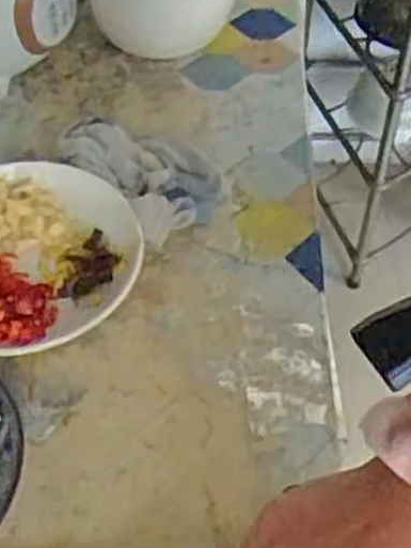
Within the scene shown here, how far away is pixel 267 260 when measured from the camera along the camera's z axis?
2.343 ft

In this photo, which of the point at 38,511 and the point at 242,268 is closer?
the point at 38,511

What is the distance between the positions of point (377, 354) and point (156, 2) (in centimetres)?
71.8

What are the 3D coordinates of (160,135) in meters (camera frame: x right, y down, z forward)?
(-0.044, -0.136, 0.791)

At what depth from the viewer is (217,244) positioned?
2.361 ft

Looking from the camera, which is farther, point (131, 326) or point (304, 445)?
point (131, 326)

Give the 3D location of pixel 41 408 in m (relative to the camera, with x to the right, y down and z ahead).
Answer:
(-0.122, 0.099, 0.612)

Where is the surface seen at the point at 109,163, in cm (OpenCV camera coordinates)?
(-8.7, -10.0, 72.8)

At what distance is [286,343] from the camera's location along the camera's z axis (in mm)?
657

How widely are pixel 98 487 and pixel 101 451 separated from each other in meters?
0.026

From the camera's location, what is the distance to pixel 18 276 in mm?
666

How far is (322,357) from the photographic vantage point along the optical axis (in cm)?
64.9

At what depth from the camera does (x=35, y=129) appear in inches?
31.88

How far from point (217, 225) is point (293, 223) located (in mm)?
68

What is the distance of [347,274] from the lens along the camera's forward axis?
177.1 cm

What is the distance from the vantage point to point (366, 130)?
1.739 meters

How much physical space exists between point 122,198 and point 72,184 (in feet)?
0.171

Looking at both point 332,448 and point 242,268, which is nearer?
point 332,448

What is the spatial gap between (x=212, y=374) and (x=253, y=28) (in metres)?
0.485

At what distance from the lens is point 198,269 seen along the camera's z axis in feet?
2.295

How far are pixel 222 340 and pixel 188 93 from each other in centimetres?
31.0
